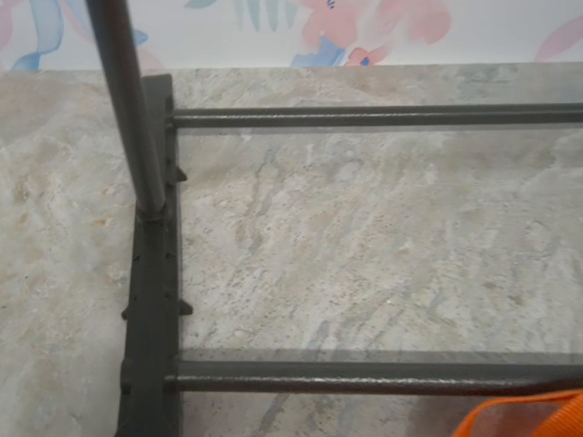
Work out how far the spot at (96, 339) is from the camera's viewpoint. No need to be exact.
19 centimetres
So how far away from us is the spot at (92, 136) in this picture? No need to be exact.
30 centimetres
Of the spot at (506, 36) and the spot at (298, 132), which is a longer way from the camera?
the spot at (506, 36)
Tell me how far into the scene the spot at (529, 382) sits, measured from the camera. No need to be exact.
19 centimetres
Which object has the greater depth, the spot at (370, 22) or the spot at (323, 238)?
the spot at (370, 22)
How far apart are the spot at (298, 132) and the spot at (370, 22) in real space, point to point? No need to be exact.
15 centimetres
